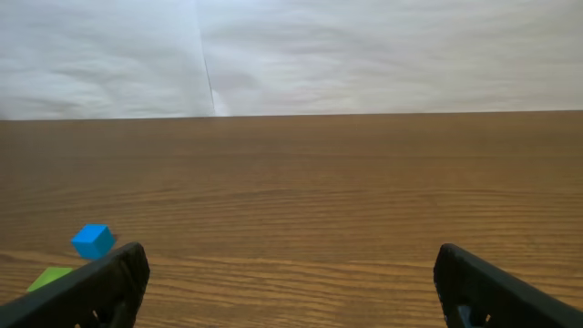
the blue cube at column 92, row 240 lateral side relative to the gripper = left
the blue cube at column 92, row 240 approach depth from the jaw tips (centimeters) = 16.6
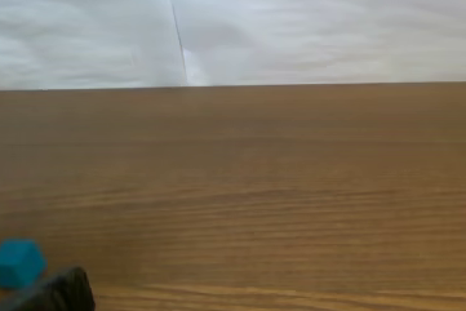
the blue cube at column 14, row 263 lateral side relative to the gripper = left
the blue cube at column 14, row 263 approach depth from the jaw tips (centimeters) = 16.6
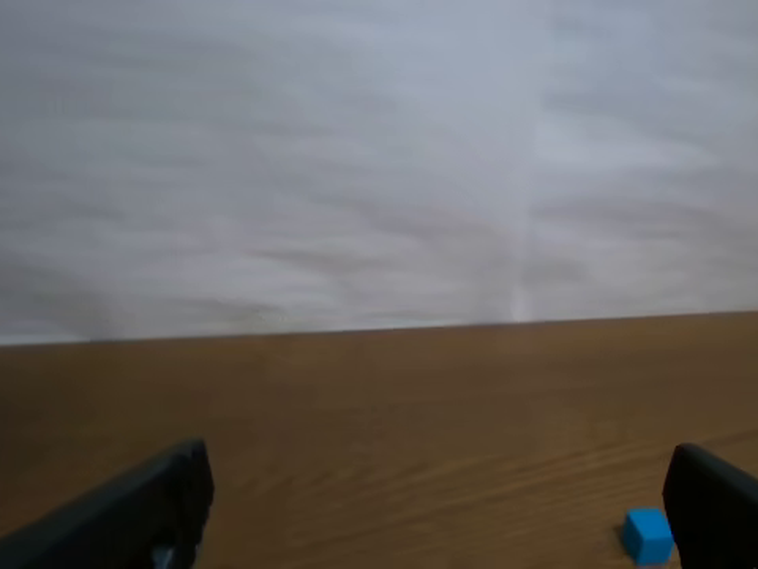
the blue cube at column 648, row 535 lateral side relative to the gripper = right
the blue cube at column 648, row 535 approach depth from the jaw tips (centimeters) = 18.5
